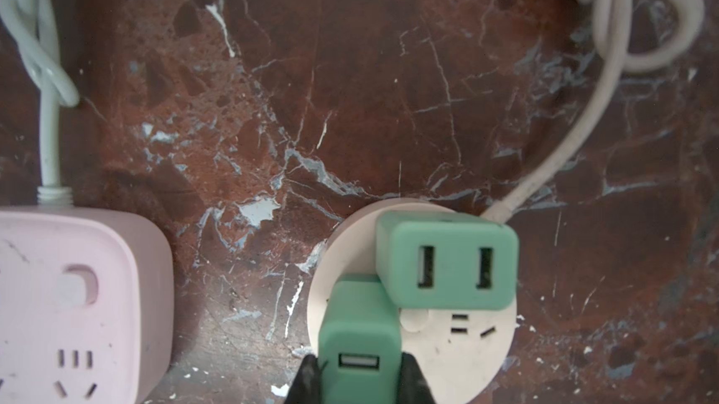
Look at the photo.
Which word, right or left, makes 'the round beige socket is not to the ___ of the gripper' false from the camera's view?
Right
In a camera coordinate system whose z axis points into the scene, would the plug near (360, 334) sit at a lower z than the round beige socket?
Yes
